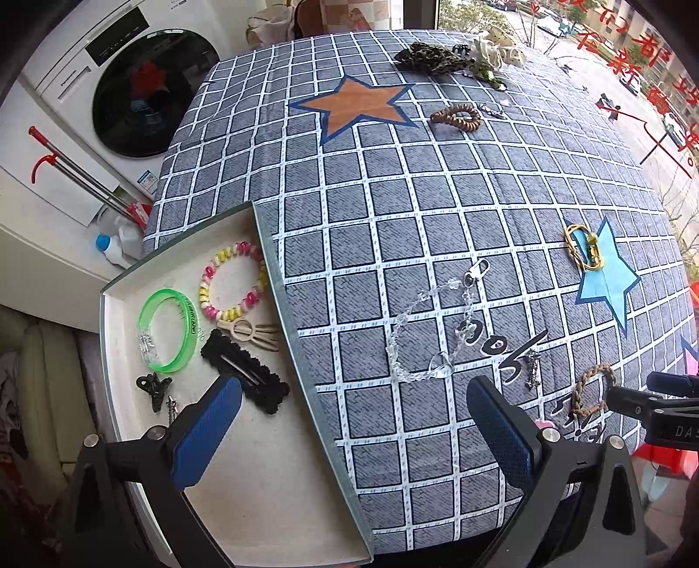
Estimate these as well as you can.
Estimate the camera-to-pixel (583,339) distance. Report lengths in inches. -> In camera coordinates, pixel (583,339) has a depth of 6.9 in.
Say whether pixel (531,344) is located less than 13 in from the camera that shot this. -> yes
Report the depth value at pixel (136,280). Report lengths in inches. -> Along the camera's viewing axis, pixel (136,280) is 8.5 in out.
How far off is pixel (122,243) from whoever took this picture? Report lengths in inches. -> Seen from the camera, pixel (122,243) lies at a depth of 28.1 in.
